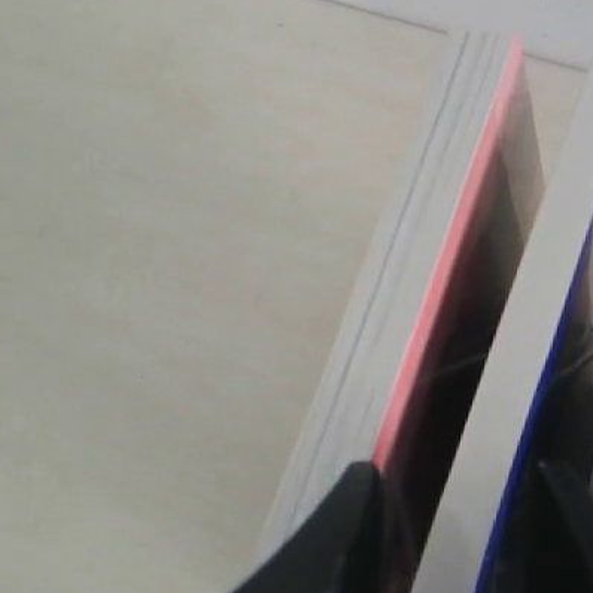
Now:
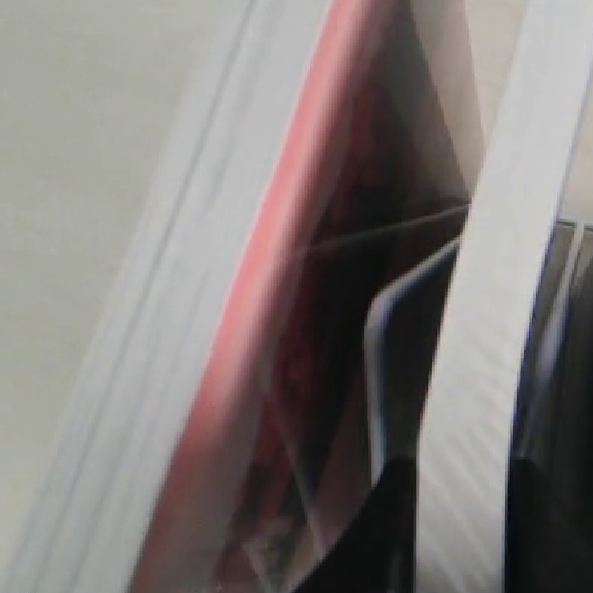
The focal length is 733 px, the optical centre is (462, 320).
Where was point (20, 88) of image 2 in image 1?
[177, 227]
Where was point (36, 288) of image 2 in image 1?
[183, 391]
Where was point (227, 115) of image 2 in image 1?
[386, 290]
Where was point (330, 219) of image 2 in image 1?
[447, 355]
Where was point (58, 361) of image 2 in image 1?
[198, 453]
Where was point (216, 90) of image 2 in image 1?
[379, 273]
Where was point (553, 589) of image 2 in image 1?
on the gripper
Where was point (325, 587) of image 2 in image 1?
on the gripper
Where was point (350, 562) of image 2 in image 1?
on the gripper
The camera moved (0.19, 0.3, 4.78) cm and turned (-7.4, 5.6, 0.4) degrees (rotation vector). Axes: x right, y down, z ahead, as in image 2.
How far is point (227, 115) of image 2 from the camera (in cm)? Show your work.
In image 1: (386, 290)
Lens distortion: small
Without the rotation = (386, 290) rotated by (7.4, -5.6, -0.4) degrees = (310, 194)
Parallax in x = 310 − 227 = 83 px
Pixels from centre = 310 − 462 = -152 px
Depth = (focal length × move right − pixels from centre × move ahead) / parallax = (733 × 0.19 − (-152) × 4.78) / 83 = (139.27 − (-726.56)) / 83 = 865.83 / 83 = 10.4 cm
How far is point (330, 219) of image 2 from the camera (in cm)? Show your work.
In image 1: (447, 355)
Lens distortion: small
Without the rotation = (447, 355) rotated by (7.4, -5.6, -0.4) degrees = (375, 260)
Parallax in x = 375 − 330 = 45 px
Pixels from centre = 375 − 462 = -87 px
Depth = (focal length × move right − pixels from centre × move ahead) / parallax = (733 × 0.19 − (-87) × 4.78) / 45 = (139.27 − (-415.86)) / 45 = 555.13 / 45 = 12.3 cm
